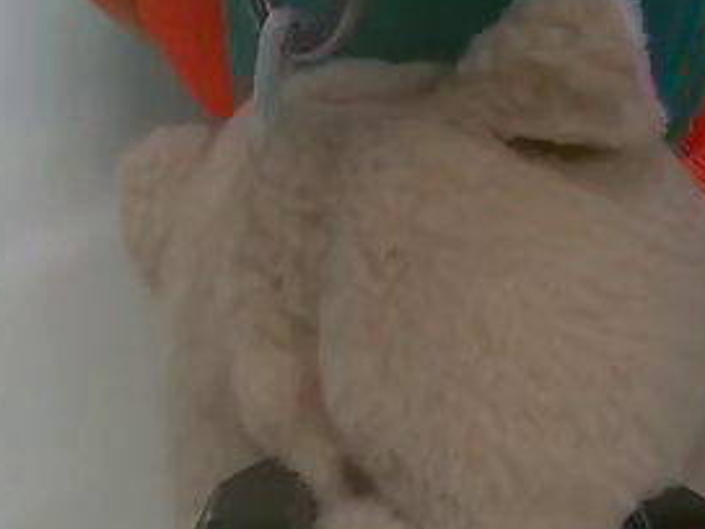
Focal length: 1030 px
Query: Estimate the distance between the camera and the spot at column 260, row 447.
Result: The spot at column 260, row 447 sits about 0.093 m away.
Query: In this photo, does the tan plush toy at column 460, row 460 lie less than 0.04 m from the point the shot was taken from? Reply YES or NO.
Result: NO.
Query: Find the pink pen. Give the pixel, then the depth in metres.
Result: I don't see the pink pen anywhere in the frame.
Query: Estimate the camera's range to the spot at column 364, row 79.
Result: The spot at column 364, row 79 sits about 0.102 m away.
